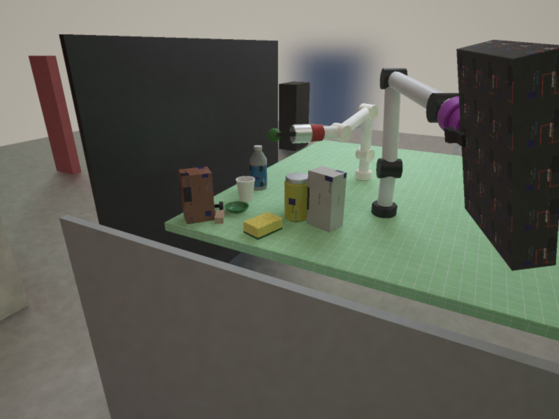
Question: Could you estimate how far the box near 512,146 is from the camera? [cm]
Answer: 44

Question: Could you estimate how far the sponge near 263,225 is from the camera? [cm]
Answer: 106

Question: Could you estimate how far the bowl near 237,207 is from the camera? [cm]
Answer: 126

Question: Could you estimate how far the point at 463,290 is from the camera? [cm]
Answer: 84

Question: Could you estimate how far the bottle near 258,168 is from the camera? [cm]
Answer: 139

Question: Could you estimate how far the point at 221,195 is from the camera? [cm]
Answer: 138

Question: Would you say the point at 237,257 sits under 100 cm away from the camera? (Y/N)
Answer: N

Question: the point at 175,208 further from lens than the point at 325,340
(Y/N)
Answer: Y

